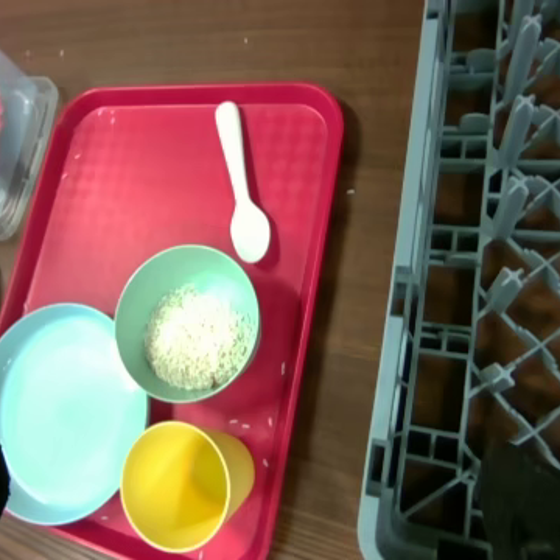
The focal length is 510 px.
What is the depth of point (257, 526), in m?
0.366
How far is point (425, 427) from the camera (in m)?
0.341
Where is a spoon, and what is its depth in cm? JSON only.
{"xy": [249, 223], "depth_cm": 41.9}
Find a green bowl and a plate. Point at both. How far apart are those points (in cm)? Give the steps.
Green bowl: pixel (193, 265), depth ≈ 40.6 cm
Plate: pixel (59, 402), depth ≈ 44.8 cm
Difference across the image ≈ 17.2 cm
Depth difference = 44.8 − 40.6 = 4.2 cm
Straight-line distance = √(difference across the image² + depth difference²) = √(17.2² + 4.2²) = 17.7 cm
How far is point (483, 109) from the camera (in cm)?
38.0
